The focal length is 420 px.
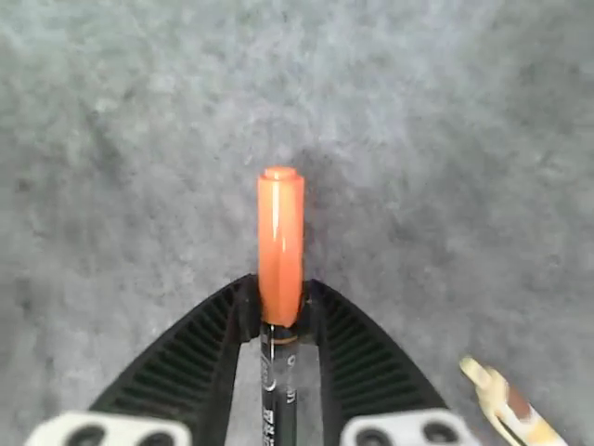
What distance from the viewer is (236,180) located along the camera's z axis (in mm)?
123

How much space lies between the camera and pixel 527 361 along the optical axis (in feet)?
0.472

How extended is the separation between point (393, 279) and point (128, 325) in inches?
3.34

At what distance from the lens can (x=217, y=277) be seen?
13.0 centimetres

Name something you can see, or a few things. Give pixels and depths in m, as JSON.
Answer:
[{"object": "orange-capped pen", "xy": [279, 237], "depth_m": 0.107}]

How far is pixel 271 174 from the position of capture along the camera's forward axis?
0.341 feet

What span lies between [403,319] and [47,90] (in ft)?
0.408

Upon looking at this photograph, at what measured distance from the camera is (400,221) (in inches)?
5.09

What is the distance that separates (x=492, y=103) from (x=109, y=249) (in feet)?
0.396

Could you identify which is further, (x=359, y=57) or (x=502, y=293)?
(x=502, y=293)

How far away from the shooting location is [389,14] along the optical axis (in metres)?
0.114

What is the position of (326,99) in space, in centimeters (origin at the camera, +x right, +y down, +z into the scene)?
(0.6, -3.5, 11.9)

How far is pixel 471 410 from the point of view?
0.482 feet

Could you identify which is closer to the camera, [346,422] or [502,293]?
[346,422]

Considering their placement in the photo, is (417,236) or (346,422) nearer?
(346,422)

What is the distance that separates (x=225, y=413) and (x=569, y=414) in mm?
128

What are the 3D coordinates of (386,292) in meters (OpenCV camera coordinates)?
(0.026, 0.022, 0.135)

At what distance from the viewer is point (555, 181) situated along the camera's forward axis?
5.08 inches
